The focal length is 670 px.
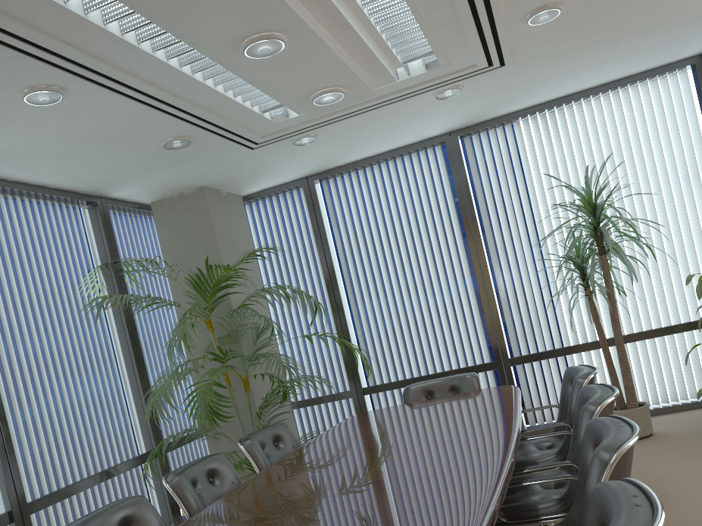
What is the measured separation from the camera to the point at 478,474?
2577 millimetres

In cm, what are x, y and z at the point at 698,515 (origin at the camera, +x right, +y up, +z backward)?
(190, -137, -350)

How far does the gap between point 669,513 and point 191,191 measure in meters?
4.82

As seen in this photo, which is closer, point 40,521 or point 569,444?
point 569,444

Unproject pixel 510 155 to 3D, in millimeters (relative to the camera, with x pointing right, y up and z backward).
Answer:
(1541, 1028, -6576)

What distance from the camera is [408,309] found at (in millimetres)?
6794

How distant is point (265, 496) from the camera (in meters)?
3.05

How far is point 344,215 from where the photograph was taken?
7057 mm

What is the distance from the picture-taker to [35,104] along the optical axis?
12.4 feet

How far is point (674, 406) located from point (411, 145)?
11.4ft

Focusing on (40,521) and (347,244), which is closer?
(40,521)

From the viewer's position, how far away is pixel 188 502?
355 centimetres

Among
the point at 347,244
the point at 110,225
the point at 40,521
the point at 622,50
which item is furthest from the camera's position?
the point at 347,244

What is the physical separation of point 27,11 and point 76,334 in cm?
306

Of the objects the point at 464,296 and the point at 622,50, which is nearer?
the point at 622,50

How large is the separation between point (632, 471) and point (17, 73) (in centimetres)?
448

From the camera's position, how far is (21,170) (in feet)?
15.9

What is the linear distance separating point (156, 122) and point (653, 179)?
4346 millimetres

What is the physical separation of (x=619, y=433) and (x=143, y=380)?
14.7 feet

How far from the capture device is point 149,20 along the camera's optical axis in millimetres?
3053

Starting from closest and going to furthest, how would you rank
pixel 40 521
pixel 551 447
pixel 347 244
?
pixel 551 447
pixel 40 521
pixel 347 244

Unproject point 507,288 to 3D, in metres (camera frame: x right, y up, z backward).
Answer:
(1.53, -0.25, -6.53)

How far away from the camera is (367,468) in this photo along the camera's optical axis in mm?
3157
